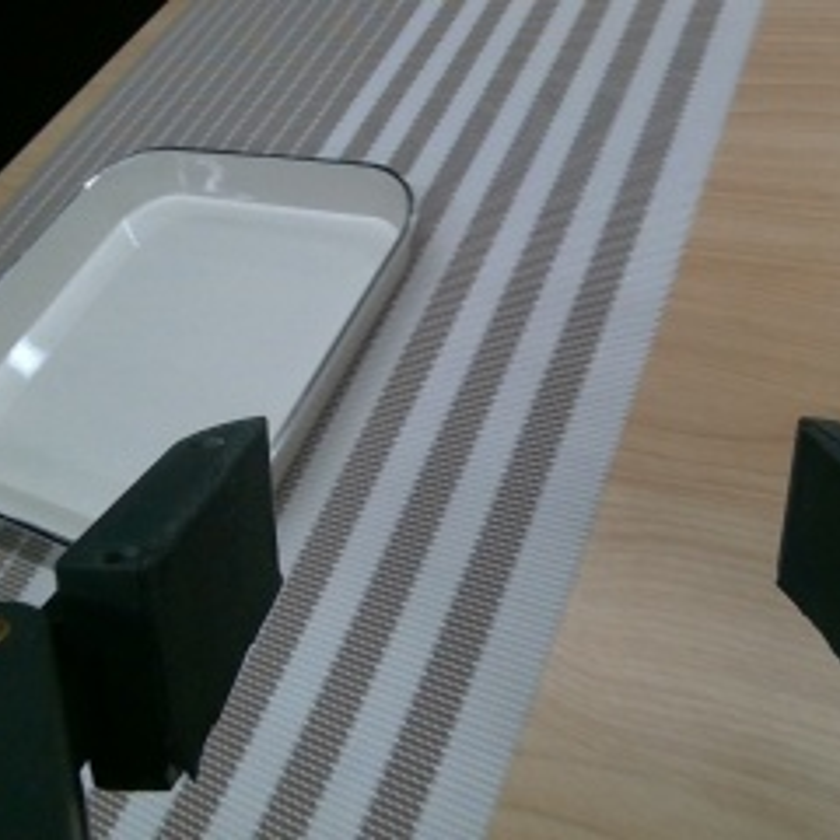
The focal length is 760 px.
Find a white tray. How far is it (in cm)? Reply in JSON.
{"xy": [176, 320], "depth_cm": 26.6}
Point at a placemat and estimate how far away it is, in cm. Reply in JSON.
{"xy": [537, 106], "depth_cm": 28.1}
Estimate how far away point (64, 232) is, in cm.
29.3
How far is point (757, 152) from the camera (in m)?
0.240
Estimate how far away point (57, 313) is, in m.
0.285
